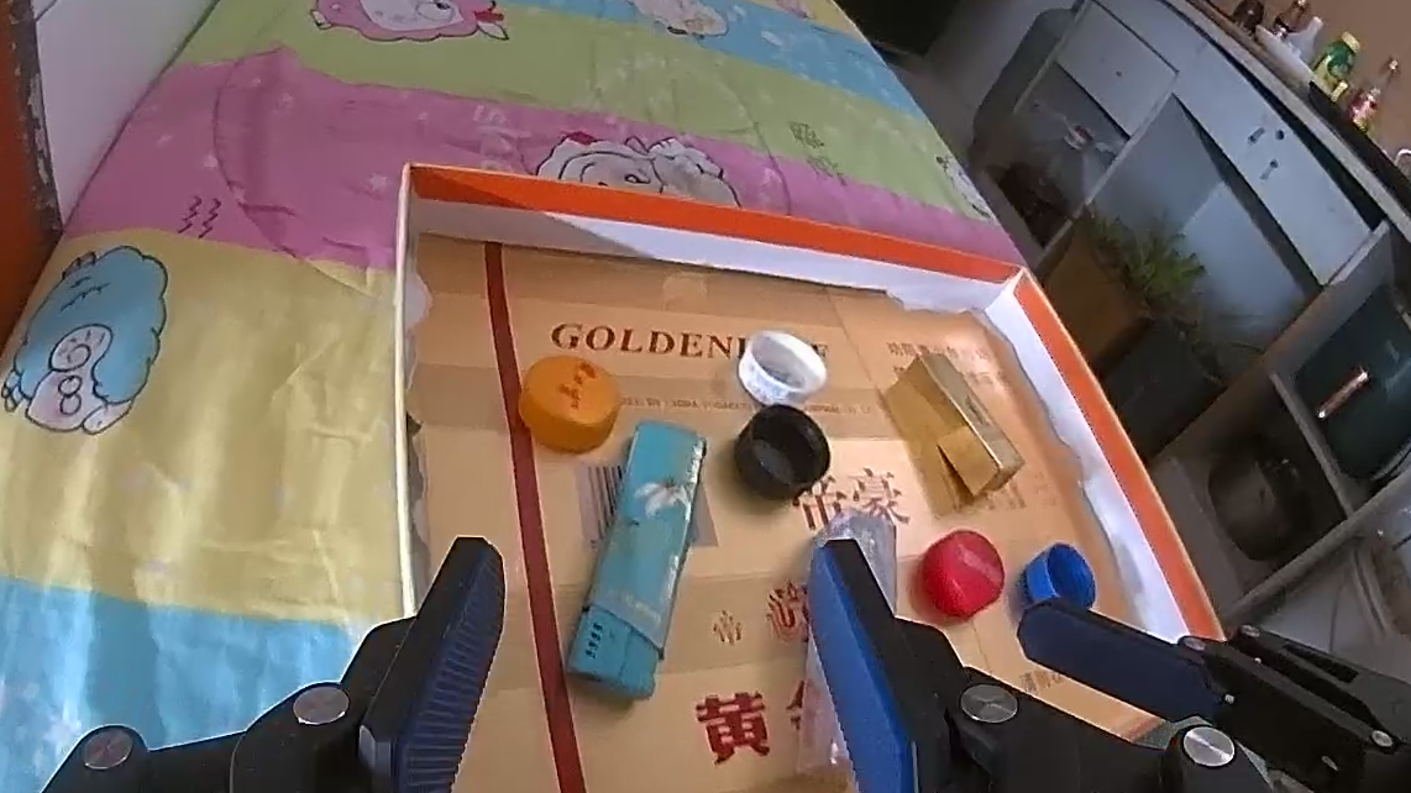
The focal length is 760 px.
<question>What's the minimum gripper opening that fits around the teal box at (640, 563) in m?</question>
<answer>about 0.023 m</answer>
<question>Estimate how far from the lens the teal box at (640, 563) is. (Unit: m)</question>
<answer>about 0.194 m</answer>
